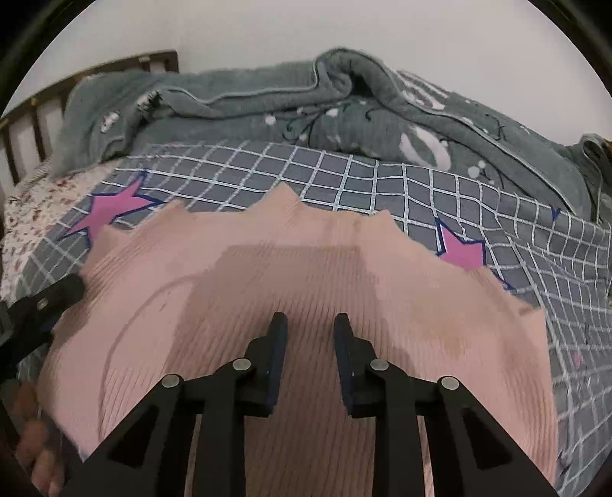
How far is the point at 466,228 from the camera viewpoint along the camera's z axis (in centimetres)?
26.5

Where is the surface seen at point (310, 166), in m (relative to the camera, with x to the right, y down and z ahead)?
(0.001, -0.138, 0.325)

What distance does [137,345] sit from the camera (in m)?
0.100

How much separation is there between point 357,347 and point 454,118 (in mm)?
416

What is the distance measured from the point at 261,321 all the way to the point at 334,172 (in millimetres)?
263

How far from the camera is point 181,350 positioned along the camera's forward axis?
103 mm

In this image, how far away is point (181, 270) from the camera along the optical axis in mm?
144

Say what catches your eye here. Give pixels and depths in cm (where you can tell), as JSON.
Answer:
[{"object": "wooden headboard", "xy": [38, 111]}, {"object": "grey-green blanket", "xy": [268, 111], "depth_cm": 35.8}, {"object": "pink ribbed garment", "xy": [298, 268], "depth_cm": 16.1}, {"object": "grey checked bedsheet", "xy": [383, 184], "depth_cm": 29.9}]

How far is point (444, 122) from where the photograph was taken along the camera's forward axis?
30.0cm

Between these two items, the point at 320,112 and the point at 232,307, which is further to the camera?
the point at 320,112

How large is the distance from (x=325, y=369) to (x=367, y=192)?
0.785 feet

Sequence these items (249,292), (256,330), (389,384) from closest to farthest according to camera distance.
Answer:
(389,384) < (256,330) < (249,292)

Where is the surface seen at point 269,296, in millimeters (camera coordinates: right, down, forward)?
(-25, 21, 139)

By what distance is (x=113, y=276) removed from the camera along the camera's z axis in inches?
4.89

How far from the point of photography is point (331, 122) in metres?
0.338

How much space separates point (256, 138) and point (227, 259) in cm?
30.1

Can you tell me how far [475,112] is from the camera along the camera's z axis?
0.325 m

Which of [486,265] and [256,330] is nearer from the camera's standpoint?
[256,330]
